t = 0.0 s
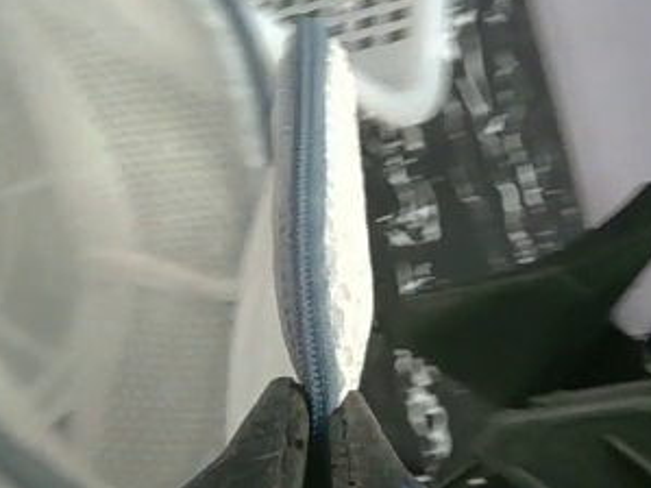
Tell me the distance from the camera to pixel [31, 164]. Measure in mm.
282
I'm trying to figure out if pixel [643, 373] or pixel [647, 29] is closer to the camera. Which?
pixel [643, 373]
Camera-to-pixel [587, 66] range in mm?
773
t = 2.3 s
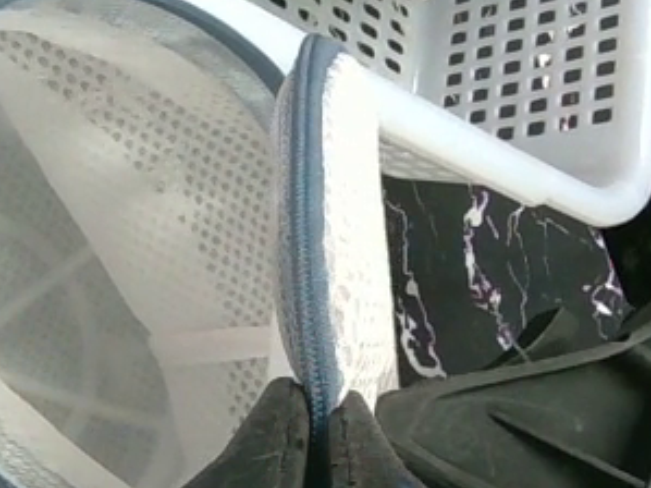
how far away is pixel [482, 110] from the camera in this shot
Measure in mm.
402
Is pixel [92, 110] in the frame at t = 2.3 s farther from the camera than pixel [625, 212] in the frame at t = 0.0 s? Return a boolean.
False
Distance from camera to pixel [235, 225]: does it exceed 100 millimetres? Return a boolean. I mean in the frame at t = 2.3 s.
True
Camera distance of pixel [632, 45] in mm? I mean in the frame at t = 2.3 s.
368
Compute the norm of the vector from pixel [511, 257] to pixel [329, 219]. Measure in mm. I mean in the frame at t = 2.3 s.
318
